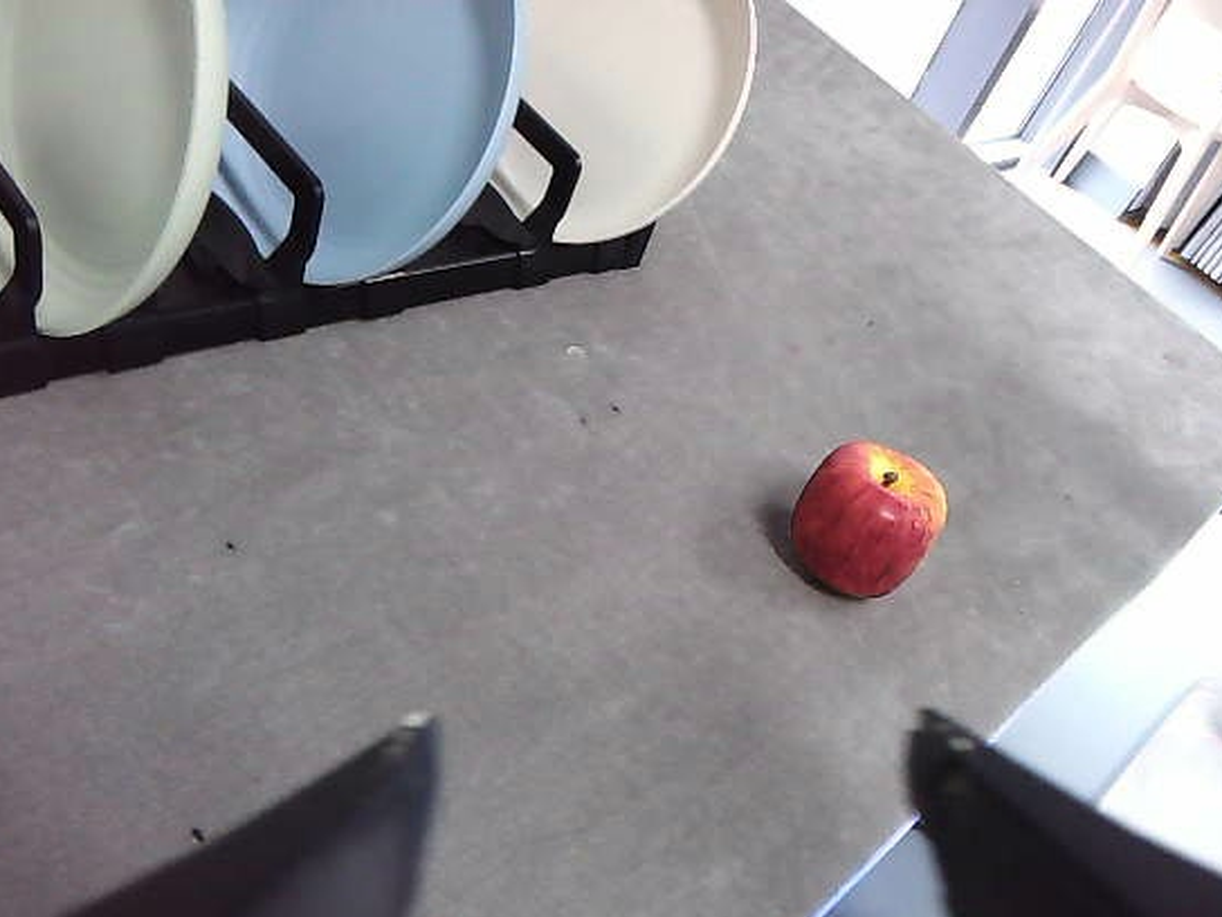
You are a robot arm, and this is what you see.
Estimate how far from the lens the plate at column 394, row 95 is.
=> about 49.8 cm
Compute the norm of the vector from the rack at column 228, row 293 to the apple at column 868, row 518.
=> about 31.4 cm
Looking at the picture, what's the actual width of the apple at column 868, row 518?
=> about 6.5 cm
